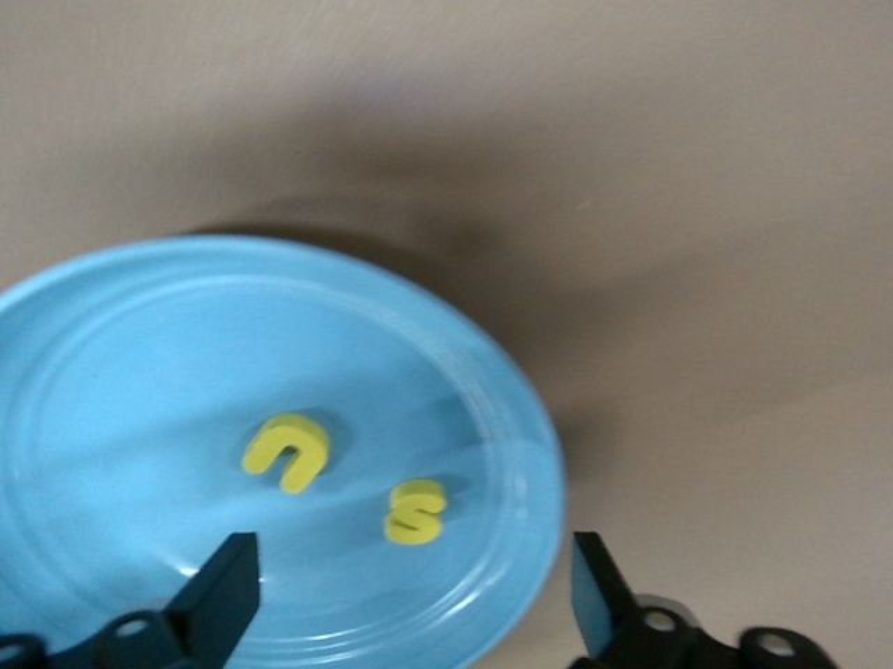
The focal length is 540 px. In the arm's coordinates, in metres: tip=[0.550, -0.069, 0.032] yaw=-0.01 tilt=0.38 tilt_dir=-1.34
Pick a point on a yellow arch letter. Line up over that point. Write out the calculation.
Yellow arch letter: at (310, 441)
Where the gripper would land: (412, 477)
Gap right in the picture ≈ -0.033 m
Gap up in the picture ≈ 0.021 m
Picture right, in the arm's axes = (cos(yaw), sin(yaw)) = (cos(-0.01), sin(-0.01)) = (1.000, -0.010)
Picture up, in the arm's axes = (-sin(yaw), cos(yaw)) = (0.010, 1.000)
Move = gap right × picture right + gap up × picture up = -0.033 × (1.000, -0.010) + 0.021 × (0.010, 1.000) = (-0.033, 0.021) m
New position = tip + move = (0.550, -0.069) + (-0.033, 0.021) = (0.517, -0.048) m
Length of the move = √((-0.033)² + 0.021²) = 0.039 m
Lined up before moving (within 0.02 m)? 0.039 ≥ 0.02, so no
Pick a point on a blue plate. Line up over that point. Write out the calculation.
Blue plate: at (112, 363)
Where the gripper would land: (412, 477)
Gap right in the picture ≈ -0.090 m
Gap up in the picture ≈ 0.051 m
Picture right, in the arm's axes = (cos(yaw), sin(yaw)) = (cos(-0.01), sin(-0.01)) = (1.000, -0.010)
Picture up, in the arm's axes = (-sin(yaw), cos(yaw)) = (0.010, 1.000)
Move = gap right × picture right + gap up × picture up = -0.090 × (1.000, -0.010) + 0.051 × (0.010, 1.000) = (-0.089, 0.052) m
New position = tip + move = (0.550, -0.069) + (-0.089, 0.052) = (0.461, -0.017) m
Length of the move = √((-0.089)² + 0.052²) = 0.103 m
Lined up before moving (within 0.02 m)? 0.103 ≥ 0.02, so no
